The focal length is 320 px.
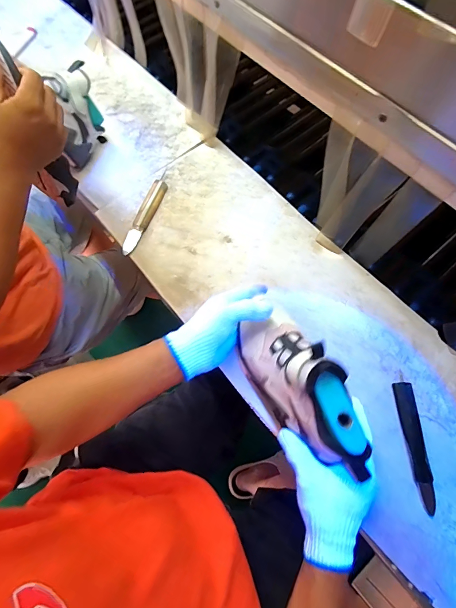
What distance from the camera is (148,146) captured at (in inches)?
26.91

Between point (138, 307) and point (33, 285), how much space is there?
675 mm

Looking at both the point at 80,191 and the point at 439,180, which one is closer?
the point at 439,180

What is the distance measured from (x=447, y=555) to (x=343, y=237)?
1.548 feet

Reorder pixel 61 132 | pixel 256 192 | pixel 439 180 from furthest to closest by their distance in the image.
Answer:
1. pixel 256 192
2. pixel 61 132
3. pixel 439 180

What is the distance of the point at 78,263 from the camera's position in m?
0.760

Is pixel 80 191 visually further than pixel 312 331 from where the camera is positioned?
Yes

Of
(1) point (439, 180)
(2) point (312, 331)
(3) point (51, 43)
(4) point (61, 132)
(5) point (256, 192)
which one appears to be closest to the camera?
(1) point (439, 180)

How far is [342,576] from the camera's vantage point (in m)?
0.359

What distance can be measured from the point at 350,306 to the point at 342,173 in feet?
0.686

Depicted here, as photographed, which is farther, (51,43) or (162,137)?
(51,43)

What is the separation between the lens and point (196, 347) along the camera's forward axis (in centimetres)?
42.6

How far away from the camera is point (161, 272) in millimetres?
571

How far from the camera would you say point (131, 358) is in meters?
0.416

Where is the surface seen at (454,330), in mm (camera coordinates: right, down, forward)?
(348, 41, 499)

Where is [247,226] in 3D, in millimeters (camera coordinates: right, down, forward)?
(36, -144, 602)

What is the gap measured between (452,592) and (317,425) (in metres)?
0.283

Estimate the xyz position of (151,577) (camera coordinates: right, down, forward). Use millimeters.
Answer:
(-81, 290, 344)

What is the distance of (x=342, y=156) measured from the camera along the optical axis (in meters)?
0.453

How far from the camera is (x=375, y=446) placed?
18.34 inches

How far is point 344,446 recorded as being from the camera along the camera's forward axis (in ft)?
1.111

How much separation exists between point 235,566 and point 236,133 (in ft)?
2.667

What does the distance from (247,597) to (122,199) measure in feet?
2.149
